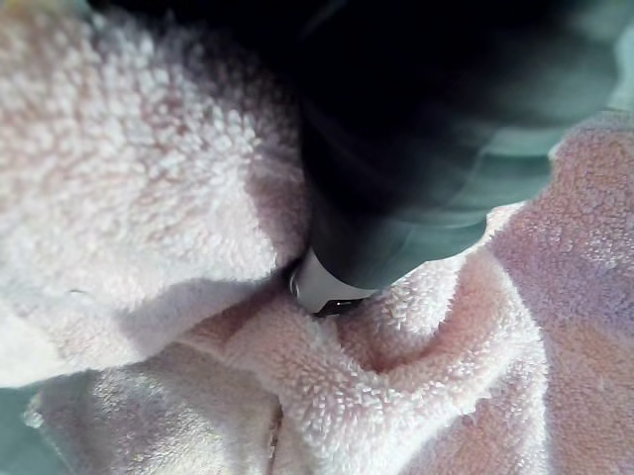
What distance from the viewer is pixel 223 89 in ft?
0.21

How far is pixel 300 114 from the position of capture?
6.9 cm

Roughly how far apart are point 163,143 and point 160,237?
23 mm

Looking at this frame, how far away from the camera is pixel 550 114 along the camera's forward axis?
52 millimetres

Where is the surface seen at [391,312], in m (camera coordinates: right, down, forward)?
(0.018, 0.017, 0.078)

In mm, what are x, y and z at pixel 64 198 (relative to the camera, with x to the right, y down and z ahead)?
(-55, -10, 63)

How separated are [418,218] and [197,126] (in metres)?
0.05

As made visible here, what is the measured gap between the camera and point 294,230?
0.245 ft

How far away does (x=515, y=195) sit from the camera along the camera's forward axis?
0.221 ft

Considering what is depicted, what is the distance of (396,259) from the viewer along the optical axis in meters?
0.07

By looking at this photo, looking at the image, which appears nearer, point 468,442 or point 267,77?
point 267,77

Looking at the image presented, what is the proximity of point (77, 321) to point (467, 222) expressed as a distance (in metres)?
0.11

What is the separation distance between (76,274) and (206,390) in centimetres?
5.5

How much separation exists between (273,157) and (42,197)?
0.159ft

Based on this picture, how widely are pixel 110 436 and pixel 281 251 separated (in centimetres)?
9.7

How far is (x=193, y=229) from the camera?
0.07 meters

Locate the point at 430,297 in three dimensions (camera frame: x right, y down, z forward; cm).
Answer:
(2.8, 1.4, 8.1)

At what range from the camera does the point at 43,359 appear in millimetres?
88

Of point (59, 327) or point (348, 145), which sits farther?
point (59, 327)

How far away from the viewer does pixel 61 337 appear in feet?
0.28
